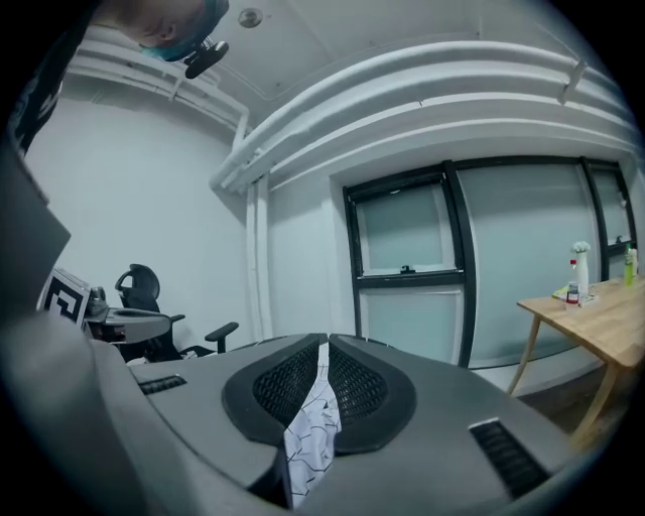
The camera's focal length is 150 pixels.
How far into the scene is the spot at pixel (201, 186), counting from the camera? 119.1 cm
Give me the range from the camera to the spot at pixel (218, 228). 134.4 cm
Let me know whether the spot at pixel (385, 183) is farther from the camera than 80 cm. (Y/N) Y
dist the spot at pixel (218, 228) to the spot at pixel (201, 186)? 45.7 cm
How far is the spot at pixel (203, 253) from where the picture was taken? 120.1 cm
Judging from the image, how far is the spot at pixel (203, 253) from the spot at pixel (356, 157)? 154.8 cm
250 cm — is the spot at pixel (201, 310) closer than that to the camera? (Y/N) Y
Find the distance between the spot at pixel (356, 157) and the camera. 101.2 cm
